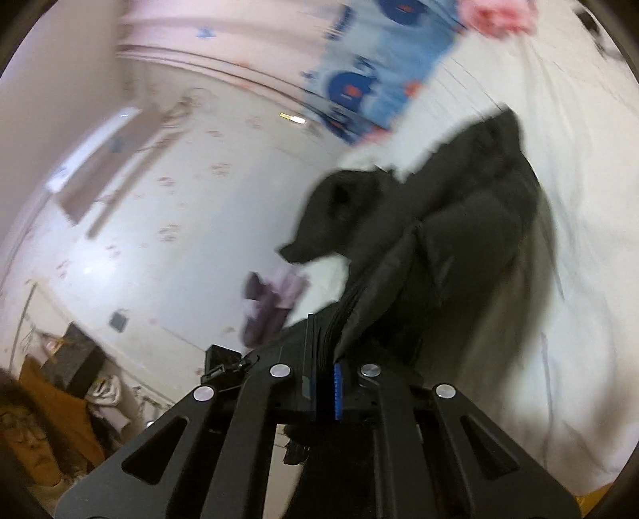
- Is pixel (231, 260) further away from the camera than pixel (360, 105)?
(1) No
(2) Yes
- 2
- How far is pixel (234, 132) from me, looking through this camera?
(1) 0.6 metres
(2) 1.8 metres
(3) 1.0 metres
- 2
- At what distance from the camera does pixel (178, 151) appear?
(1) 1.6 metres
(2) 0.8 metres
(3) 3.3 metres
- 1
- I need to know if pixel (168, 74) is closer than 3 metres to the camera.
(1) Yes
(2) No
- 1
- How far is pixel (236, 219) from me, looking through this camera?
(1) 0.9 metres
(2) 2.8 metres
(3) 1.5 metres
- 3
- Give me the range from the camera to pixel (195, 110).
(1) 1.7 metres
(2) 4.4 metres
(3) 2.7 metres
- 1
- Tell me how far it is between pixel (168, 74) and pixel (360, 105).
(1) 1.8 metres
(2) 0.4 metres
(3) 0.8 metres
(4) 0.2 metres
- 1
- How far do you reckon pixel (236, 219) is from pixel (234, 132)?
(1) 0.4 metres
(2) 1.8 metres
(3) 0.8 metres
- 3
